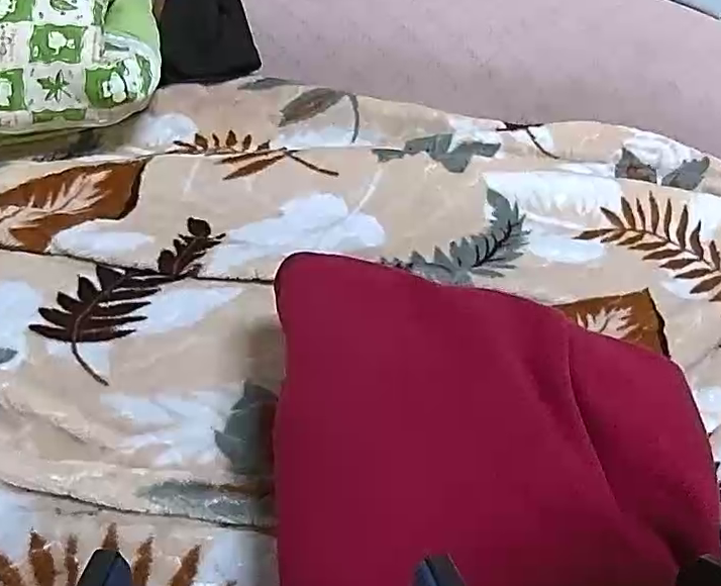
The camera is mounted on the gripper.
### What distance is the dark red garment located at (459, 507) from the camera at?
20.2cm.

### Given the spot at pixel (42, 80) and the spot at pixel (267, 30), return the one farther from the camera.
The spot at pixel (267, 30).

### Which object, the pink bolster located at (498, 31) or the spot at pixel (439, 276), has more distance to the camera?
The pink bolster located at (498, 31).

